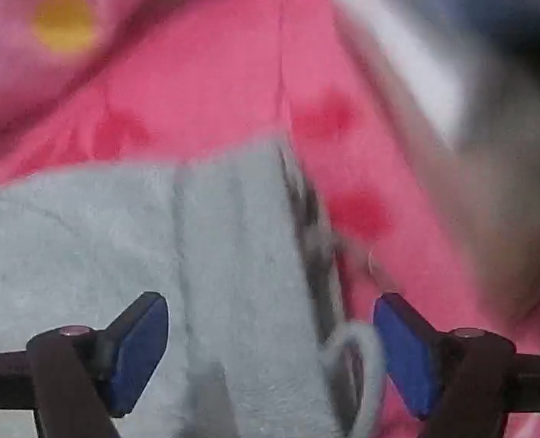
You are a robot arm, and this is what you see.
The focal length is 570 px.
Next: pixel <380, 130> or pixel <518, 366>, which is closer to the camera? Pixel <518, 366>, it seems.
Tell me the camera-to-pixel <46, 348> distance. Around 88 mm.
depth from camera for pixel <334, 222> Approximately 266 mm.
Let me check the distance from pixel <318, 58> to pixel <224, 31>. About 109 mm.
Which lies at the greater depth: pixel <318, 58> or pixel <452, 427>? Pixel <318, 58>, by depth.
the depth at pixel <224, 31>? About 448 mm from the camera.
